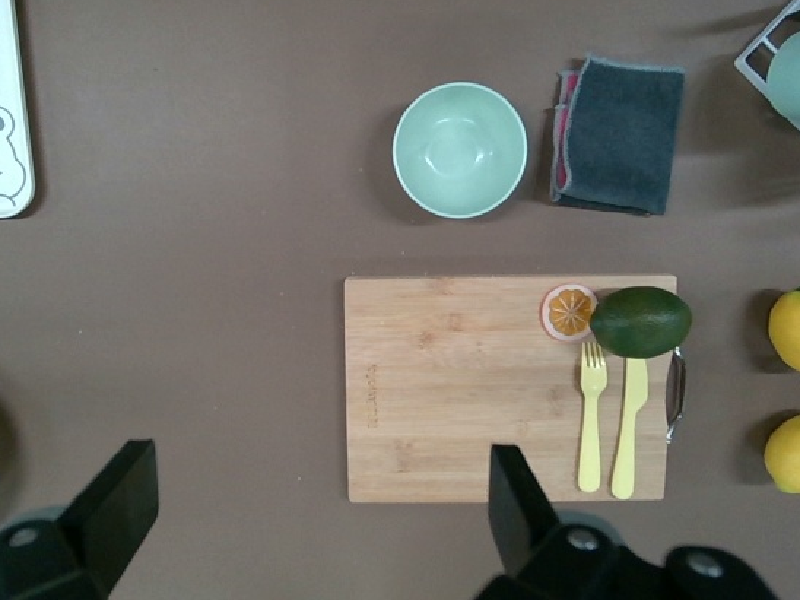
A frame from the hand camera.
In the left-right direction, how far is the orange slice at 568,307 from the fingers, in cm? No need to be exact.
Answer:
21 cm to the right
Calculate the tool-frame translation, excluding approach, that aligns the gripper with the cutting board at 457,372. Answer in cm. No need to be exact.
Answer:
11 cm to the right, 11 cm down
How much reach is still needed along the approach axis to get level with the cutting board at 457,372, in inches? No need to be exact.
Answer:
about 16 in
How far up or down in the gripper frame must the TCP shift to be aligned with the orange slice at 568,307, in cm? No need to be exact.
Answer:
4 cm down
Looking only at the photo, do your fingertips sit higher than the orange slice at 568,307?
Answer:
no
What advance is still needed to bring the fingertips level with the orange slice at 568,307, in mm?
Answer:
about 388 mm
